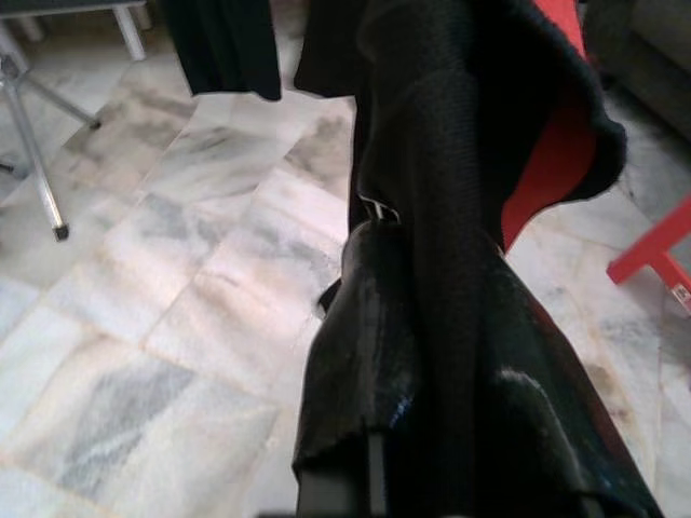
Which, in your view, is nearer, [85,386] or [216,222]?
[85,386]

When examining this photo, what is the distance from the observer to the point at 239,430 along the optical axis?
74.8 cm

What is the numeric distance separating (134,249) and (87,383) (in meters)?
0.32

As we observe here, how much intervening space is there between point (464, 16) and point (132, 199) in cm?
117.5

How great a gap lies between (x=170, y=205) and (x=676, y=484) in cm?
116.7

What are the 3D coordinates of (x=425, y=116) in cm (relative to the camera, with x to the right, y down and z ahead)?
(1.2, -2.0, 6.4)

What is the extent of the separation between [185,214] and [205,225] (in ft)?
0.23

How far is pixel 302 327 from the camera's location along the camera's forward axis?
2.832 feet

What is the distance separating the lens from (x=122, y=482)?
69.7cm

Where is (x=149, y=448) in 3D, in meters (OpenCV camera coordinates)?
(-0.330, 0.332, 0.730)

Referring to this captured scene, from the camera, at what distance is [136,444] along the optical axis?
2.406 feet

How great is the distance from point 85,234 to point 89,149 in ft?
1.14

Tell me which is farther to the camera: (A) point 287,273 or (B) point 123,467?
(A) point 287,273

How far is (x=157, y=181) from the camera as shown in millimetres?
1136

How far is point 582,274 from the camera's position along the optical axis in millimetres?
943

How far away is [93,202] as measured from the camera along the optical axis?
3.588 feet

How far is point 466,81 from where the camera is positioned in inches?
2.52

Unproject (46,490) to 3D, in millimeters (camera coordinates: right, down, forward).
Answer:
(-476, 381, 691)

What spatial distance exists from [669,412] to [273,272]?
805 millimetres

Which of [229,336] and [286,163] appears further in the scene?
[286,163]

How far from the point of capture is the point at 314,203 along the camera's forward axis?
42.29 inches
